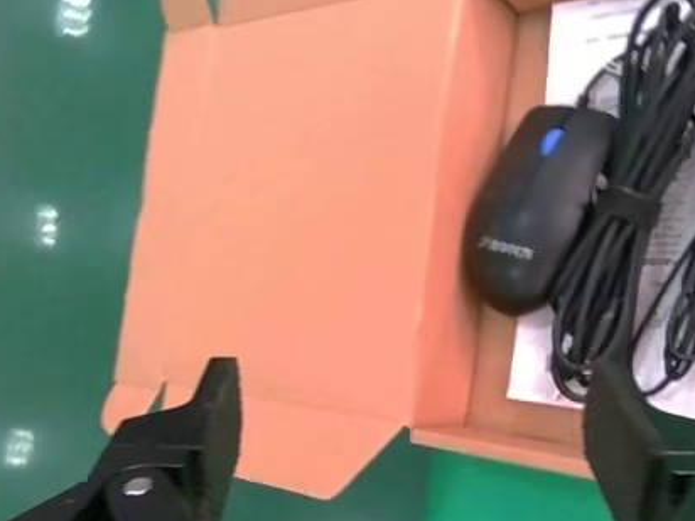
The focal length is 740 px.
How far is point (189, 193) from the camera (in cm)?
47.5
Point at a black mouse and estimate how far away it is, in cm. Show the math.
Position in the image: (527, 213)
Edge pixels: (488, 302), (575, 106)
Span in pixels = √((575 − 488)² + (302 − 106)²) = 214 px
True span ≈ 9.8 cm
Distance = focal length × true span ÷ span in pixels = 740 × 9.8 ÷ 214 = 33.9 cm
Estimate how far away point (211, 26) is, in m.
0.473
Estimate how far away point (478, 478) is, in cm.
37.6
